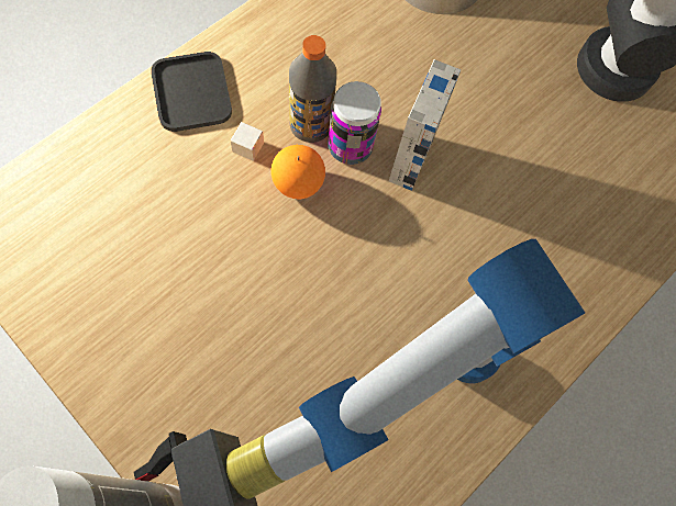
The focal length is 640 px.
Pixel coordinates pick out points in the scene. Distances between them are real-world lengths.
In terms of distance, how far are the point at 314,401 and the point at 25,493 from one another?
0.765ft

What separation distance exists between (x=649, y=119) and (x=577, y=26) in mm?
205

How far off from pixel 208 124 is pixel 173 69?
0.118 meters

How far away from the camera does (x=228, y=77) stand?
1.029 metres

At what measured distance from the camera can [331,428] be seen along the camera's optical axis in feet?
1.798

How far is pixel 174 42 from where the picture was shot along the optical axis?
2010 mm

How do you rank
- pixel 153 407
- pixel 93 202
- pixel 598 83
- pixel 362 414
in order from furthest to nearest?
pixel 598 83
pixel 93 202
pixel 153 407
pixel 362 414

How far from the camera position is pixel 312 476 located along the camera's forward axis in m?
0.831

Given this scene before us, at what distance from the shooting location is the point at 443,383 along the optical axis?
0.501 metres

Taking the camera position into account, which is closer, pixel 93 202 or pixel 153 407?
pixel 153 407

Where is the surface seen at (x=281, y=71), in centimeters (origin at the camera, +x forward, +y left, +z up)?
(103.9, 9.1, 29.4)

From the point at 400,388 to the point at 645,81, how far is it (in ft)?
2.590

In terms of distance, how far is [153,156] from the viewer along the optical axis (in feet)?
3.192

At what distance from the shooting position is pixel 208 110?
1.003 metres

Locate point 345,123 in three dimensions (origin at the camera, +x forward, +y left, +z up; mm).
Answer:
(886, -11, 179)

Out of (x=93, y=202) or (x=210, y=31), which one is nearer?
(x=93, y=202)

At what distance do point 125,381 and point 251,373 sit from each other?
16.6 cm

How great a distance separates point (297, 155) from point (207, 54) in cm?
26.6

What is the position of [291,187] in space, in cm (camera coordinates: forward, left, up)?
(90.9, 6.6, 9.4)

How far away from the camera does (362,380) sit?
1.788ft

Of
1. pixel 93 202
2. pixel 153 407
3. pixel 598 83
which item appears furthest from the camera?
pixel 598 83

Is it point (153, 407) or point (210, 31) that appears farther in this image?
point (210, 31)

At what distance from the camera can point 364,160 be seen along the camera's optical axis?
98.6cm
